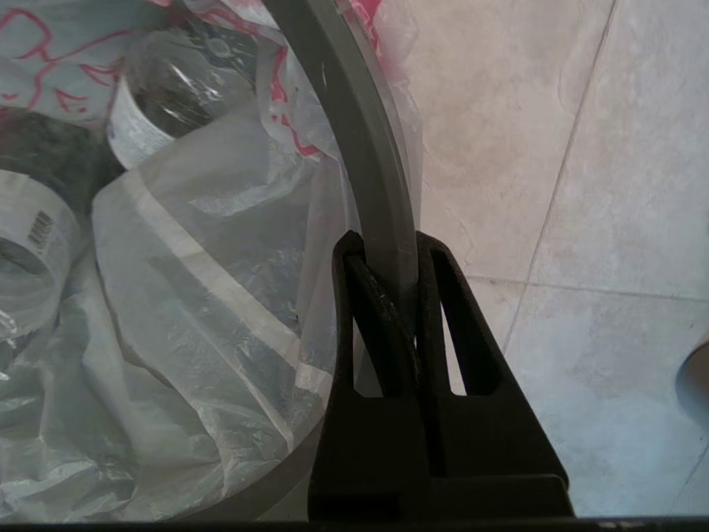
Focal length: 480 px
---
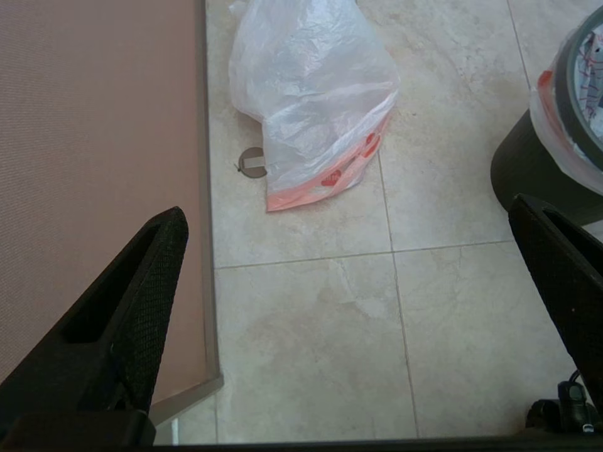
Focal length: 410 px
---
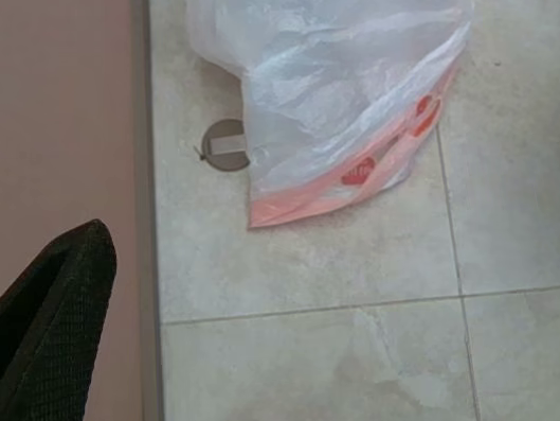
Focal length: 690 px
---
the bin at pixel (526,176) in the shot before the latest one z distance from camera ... 59.0 centimeters.
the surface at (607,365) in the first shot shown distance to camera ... 50.5 centimeters.
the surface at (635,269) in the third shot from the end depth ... 45.5 centimeters.
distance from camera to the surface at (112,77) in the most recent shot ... 63.6 centimeters.
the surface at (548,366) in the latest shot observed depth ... 64.7 centimeters.
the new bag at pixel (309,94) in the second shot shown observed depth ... 63.0 centimeters.
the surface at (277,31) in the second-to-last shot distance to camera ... 60.1 centimeters.
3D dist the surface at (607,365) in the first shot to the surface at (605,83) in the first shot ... 29.8 centimeters.
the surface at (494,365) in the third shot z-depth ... 64.9 centimeters.
